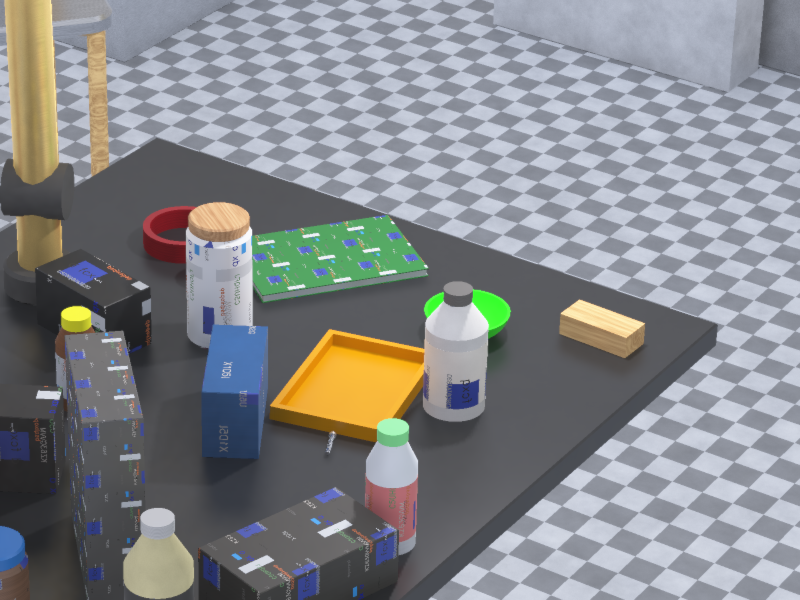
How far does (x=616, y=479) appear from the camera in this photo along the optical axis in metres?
4.24

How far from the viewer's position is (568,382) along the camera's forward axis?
3133mm

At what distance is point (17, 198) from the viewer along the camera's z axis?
319.0 centimetres

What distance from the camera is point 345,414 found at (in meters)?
3.06

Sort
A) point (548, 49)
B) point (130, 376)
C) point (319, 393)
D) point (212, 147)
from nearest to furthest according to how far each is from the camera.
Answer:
point (130, 376), point (319, 393), point (212, 147), point (548, 49)

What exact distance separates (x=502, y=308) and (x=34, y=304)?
0.51 metres

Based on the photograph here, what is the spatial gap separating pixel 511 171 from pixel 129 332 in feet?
6.52

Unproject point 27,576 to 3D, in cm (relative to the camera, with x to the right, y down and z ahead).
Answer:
(-33.7, 25.0, 268.8)

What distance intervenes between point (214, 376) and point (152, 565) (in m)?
0.40

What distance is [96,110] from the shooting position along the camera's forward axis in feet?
14.92

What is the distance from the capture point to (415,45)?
18.019ft

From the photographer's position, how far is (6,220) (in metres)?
4.87

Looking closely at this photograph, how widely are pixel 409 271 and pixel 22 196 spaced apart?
44.0cm

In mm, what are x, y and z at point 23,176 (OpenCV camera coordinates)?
(-403, -132, 3184)

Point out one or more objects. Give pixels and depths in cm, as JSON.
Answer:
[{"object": "jar", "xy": [218, 269], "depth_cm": 311.4}]

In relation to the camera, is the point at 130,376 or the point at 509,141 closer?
the point at 130,376

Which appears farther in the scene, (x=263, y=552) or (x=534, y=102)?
(x=534, y=102)

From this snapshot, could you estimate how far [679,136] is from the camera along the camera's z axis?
5193mm
